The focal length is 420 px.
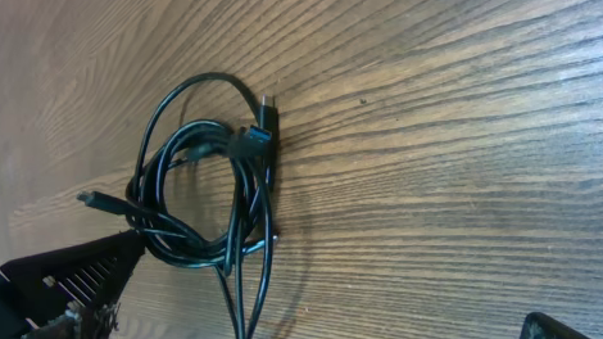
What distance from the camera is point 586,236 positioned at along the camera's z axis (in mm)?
155

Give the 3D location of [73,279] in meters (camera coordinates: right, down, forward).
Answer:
(-0.141, 0.068, 0.261)

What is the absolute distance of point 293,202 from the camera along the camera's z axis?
266mm

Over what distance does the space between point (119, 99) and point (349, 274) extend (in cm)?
30.8

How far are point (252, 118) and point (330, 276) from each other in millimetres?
117

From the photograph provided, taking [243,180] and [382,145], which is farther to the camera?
[243,180]

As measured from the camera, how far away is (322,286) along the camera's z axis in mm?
255

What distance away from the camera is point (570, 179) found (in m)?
0.157

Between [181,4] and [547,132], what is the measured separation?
280 mm

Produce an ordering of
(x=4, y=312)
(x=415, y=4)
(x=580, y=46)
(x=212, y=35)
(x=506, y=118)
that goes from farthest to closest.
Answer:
(x=212, y=35) > (x=4, y=312) > (x=415, y=4) > (x=506, y=118) > (x=580, y=46)

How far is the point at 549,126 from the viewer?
0.160m

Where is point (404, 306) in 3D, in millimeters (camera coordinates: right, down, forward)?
(55, 72, 215)

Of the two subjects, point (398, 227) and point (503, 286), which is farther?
point (398, 227)

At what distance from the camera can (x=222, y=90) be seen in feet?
0.999

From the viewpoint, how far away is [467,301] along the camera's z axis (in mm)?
190

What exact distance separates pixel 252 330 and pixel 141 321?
0.212 metres

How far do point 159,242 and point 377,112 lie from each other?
189mm

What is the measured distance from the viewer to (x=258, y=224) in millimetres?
278

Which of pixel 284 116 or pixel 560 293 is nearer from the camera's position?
pixel 560 293

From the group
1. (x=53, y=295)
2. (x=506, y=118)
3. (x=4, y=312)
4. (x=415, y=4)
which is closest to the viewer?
(x=506, y=118)

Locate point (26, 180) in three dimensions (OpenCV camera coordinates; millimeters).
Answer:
(-455, 18, 703)

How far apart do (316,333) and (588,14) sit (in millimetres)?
219

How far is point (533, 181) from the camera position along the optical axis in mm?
166
